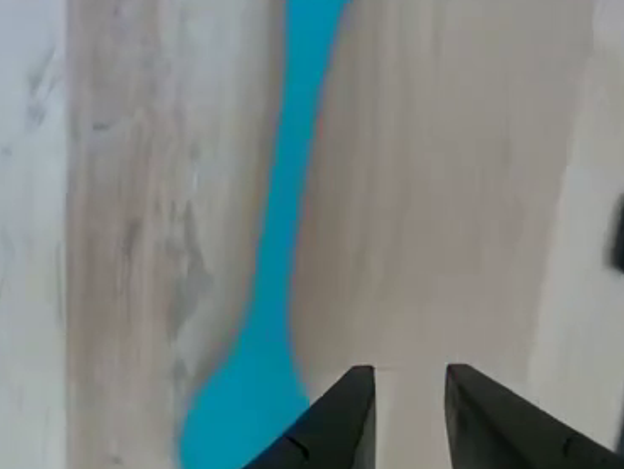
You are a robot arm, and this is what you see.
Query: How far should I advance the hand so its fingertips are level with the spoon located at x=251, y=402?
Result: 4.1 centimeters.
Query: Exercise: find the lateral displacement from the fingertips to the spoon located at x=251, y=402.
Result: It's 4.0 centimeters to the left.
